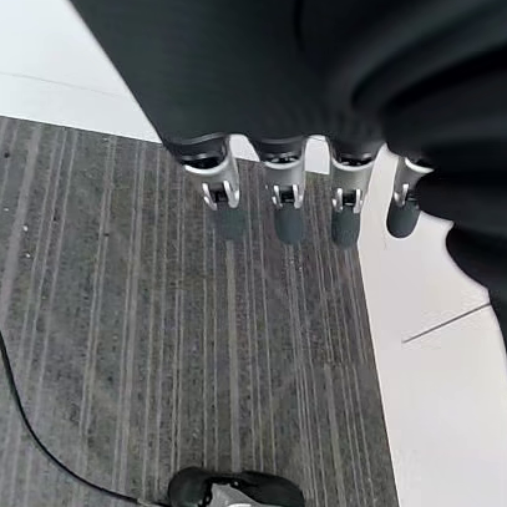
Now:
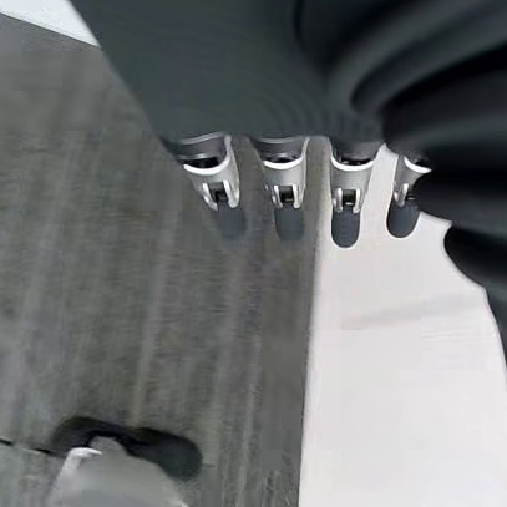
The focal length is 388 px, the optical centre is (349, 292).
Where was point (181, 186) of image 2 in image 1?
[234, 243]
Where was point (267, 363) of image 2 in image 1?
[341, 390]
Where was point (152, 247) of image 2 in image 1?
[220, 300]
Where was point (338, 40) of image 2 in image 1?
on the gripper
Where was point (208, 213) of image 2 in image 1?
[262, 262]
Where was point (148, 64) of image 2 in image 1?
on the gripper
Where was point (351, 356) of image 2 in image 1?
[418, 369]
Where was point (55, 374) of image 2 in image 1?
[157, 432]
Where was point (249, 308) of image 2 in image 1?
[314, 341]
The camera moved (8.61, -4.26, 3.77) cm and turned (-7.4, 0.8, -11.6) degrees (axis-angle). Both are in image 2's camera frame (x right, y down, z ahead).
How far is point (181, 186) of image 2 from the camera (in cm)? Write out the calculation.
In image 1: (234, 243)
Lens distortion: small
Without the rotation = (234, 243) rotated by (7.4, -0.8, 11.6) degrees = (242, 167)
Shift in x = 242 - 181 = 61 px
Pixels from centre = 242 - 349 = -107 px
Depth = (focal length * move right - pixels from centre * move ahead) / shift = (388 * 8.61 - (-107) * 3.77) / 61 = (3340.68 - (-403.39)) / 61 = 3744.07 / 61 = 61.4 cm
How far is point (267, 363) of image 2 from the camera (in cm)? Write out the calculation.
In image 1: (341, 390)
Lens distortion: small
Without the rotation = (341, 390) rotated by (7.4, -0.8, 11.6) degrees = (322, 334)
Shift in x = 322 - 267 = 55 px
Pixels from centre = 322 - 349 = -27 px
Depth = (focal length * move right - pixels from centre * move ahead) / shift = (388 * 8.61 - (-27) * 3.77) / 55 = (3340.68 - (-101.79)) / 55 = 3442.47 / 55 = 62.6 cm
